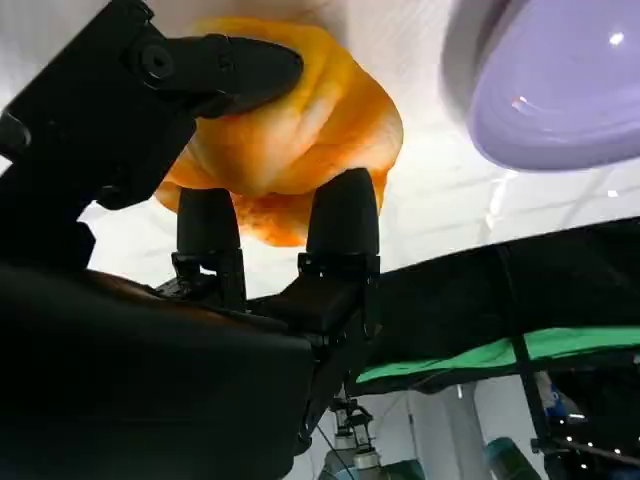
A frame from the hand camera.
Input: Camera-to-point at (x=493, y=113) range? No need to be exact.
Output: 208 millimetres from the camera.
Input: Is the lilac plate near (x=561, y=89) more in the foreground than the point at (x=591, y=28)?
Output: No
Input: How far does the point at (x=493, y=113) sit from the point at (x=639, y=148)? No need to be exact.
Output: It comes to 113 millimetres.
